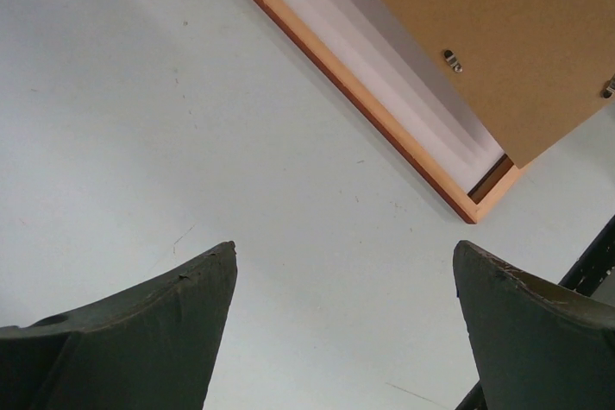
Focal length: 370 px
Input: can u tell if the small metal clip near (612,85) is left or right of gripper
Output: Right.
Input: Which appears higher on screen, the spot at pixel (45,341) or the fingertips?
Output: The fingertips.
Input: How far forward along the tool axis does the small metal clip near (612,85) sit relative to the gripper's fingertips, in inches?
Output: 7.4 in.
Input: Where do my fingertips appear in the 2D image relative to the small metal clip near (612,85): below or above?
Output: Below.
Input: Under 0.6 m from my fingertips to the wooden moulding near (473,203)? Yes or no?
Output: Yes.
